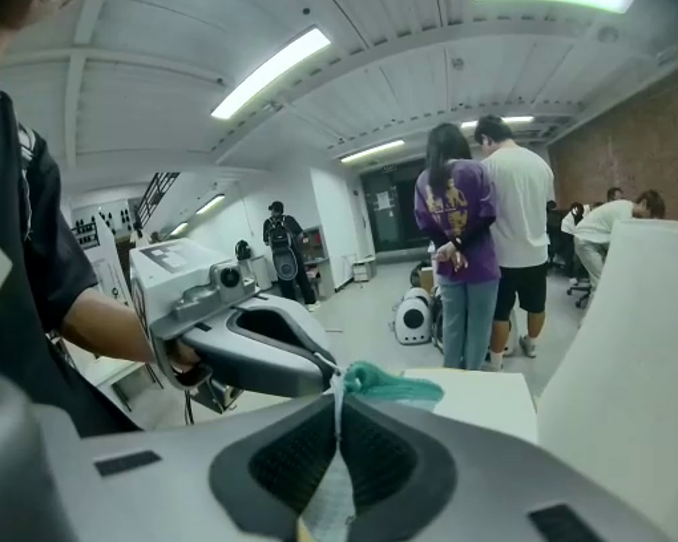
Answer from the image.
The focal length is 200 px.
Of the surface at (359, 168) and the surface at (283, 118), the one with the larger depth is the surface at (359, 168).
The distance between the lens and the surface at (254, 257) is 4.55 m.
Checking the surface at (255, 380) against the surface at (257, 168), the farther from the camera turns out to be the surface at (257, 168).
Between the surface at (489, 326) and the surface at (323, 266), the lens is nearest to the surface at (489, 326).
